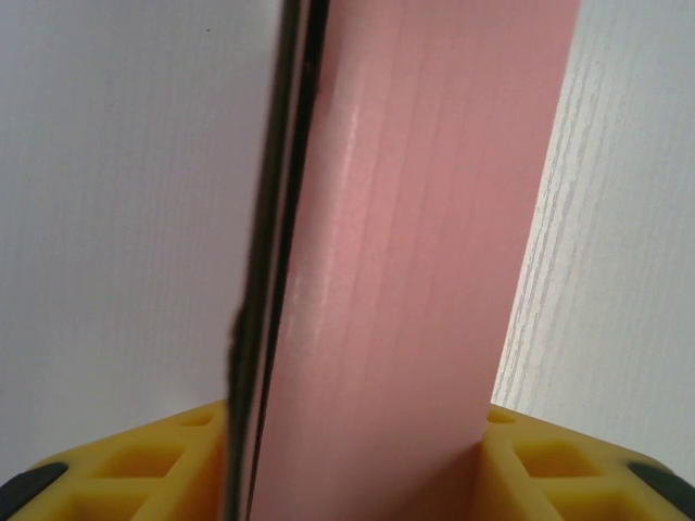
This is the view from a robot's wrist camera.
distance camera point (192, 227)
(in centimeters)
16.5
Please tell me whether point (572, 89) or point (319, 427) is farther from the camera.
point (572, 89)
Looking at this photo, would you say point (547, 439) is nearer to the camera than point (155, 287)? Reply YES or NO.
YES
